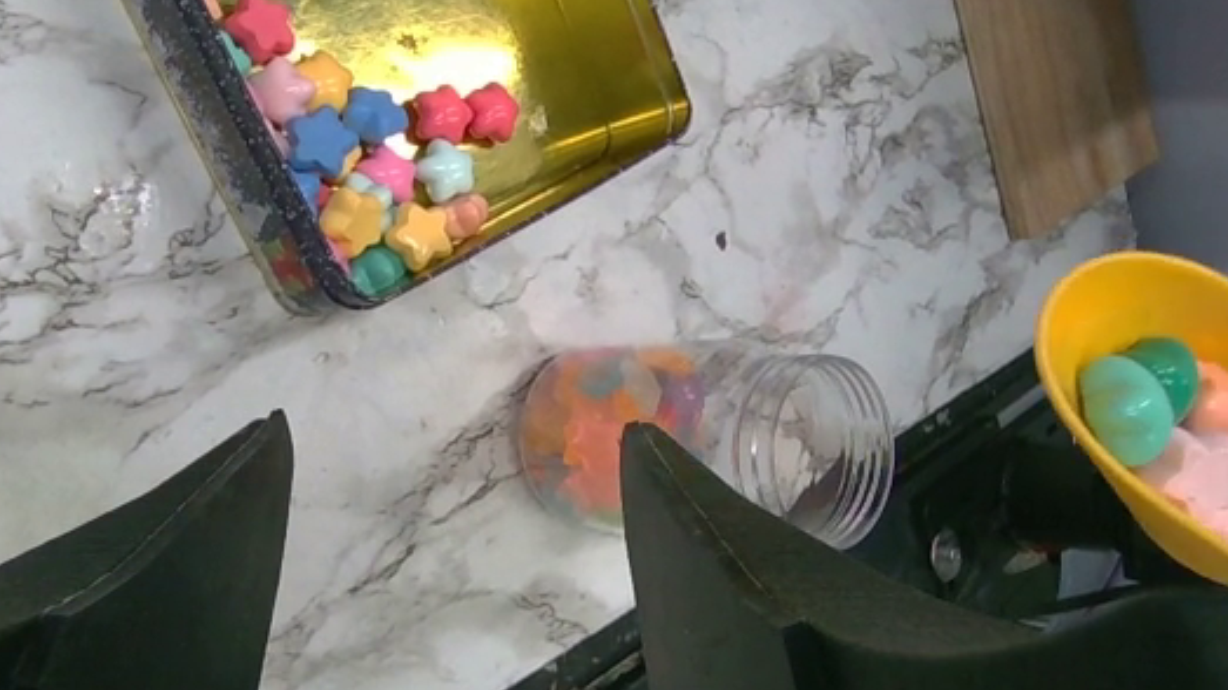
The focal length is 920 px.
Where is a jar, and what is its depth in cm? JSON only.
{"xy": [787, 425], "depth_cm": 27.9}
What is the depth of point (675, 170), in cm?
43.2
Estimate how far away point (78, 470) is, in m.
0.282
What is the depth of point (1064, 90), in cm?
63.0
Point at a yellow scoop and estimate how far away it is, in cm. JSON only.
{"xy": [1128, 296], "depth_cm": 20.1}
